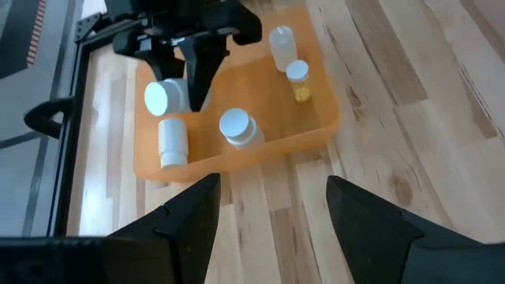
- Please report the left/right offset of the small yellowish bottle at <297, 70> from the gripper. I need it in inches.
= 1.5 to the right
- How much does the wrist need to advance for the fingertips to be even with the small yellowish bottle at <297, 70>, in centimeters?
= 21.6
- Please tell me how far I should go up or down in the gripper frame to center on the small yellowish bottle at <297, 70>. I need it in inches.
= 1.4 up
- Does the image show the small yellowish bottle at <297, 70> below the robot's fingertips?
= no
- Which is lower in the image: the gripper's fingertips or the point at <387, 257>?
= the point at <387, 257>
